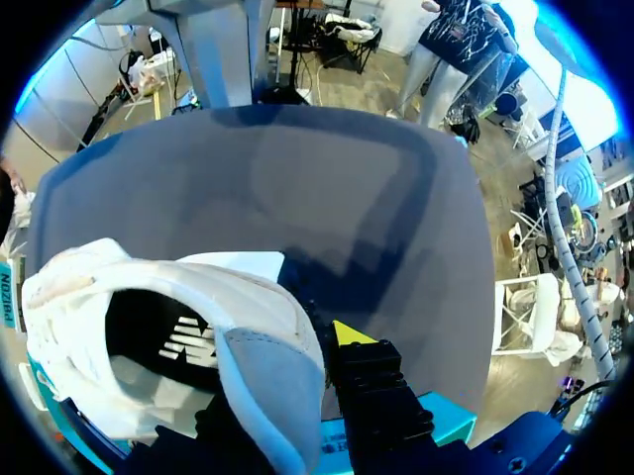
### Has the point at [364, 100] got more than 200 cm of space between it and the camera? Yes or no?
no

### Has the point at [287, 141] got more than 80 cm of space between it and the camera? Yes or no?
no

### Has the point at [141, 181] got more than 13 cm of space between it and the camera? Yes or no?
yes

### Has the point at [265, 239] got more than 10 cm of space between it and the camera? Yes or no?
yes

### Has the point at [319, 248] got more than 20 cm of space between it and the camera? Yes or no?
yes

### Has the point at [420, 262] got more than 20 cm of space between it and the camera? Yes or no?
yes

